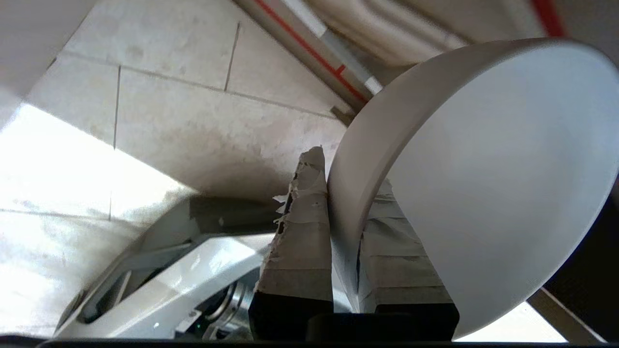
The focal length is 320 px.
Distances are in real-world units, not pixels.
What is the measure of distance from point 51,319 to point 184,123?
0.580 meters

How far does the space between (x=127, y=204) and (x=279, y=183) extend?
13.15 inches

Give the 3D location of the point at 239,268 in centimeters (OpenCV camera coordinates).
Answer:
(-11.4, 14.7, 51.2)

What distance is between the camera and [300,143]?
0.715 m

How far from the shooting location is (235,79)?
2.017 feet

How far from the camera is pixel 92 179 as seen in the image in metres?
0.634

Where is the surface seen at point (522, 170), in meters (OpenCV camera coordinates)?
(0.089, -0.003, 0.131)

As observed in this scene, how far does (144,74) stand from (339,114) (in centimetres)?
36.7

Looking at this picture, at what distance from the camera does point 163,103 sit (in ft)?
1.975

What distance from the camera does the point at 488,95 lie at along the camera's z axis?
11.0 cm

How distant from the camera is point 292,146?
2.341ft

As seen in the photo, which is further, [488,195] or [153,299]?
[153,299]

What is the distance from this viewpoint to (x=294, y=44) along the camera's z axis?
1.801 ft

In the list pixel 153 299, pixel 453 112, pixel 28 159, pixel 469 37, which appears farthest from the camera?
pixel 28 159

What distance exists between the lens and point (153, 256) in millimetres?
505

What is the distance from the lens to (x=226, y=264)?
0.509m

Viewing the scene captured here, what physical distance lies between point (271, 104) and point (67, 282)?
616mm

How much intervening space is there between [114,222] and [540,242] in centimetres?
76.8

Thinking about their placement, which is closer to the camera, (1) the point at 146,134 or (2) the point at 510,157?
(2) the point at 510,157

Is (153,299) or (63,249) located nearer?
(153,299)

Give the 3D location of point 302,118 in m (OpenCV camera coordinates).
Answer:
(-0.017, -0.132, 0.688)

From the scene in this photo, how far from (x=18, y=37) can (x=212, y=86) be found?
0.297m

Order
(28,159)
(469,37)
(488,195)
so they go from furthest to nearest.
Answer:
1. (28,159)
2. (469,37)
3. (488,195)
